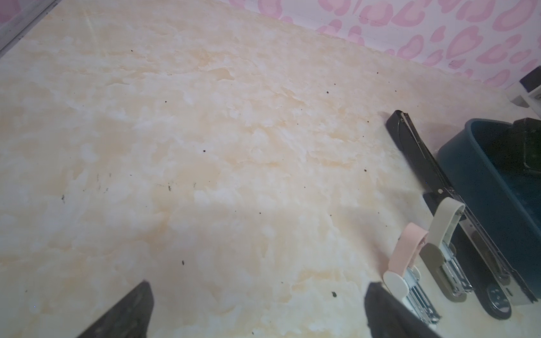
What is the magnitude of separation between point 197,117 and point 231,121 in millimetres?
45

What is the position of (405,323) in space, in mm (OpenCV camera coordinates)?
(43, 46, 71)

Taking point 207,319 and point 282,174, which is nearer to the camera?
point 207,319

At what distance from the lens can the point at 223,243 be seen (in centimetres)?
21.8

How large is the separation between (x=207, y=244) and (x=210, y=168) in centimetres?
8.5

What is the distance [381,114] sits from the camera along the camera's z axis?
0.417 m

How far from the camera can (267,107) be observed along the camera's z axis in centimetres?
33.6

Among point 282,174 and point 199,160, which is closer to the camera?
point 199,160

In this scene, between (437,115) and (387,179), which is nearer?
(387,179)

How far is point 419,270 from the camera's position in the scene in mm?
274

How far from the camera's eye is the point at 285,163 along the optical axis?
293mm

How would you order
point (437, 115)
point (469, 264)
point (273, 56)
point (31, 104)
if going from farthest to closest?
1. point (437, 115)
2. point (273, 56)
3. point (469, 264)
4. point (31, 104)

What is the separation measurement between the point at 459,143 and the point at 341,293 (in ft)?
0.953

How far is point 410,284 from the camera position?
239 mm

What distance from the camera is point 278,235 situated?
9.46 inches

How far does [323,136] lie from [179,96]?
22.0cm

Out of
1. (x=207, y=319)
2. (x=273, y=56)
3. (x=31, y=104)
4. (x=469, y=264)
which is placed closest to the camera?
(x=207, y=319)

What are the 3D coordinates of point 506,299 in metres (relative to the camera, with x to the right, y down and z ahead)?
(0.276, 0.143, 0.271)

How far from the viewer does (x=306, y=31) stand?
496 millimetres

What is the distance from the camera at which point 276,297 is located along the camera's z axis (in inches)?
8.22

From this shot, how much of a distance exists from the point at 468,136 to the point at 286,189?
0.927 ft

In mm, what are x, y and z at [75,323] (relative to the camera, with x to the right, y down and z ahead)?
(-151, 112, 155)
